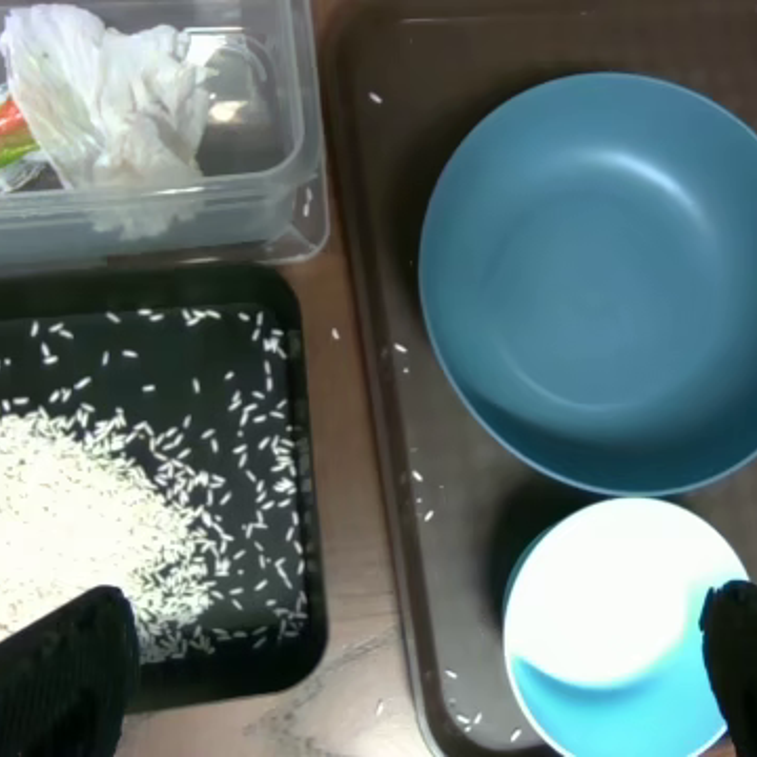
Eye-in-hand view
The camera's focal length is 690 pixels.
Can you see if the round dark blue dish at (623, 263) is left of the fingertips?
Nope
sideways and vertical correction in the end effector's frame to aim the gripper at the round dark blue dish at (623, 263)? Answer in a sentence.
The alignment correction needed for the round dark blue dish at (623, 263) in gripper coordinates is 4.4 inches right and 1.3 inches down.
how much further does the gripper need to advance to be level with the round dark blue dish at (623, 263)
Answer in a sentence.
The remaining forward travel before the fingers are even with the round dark blue dish at (623, 263) is 11.2 inches.
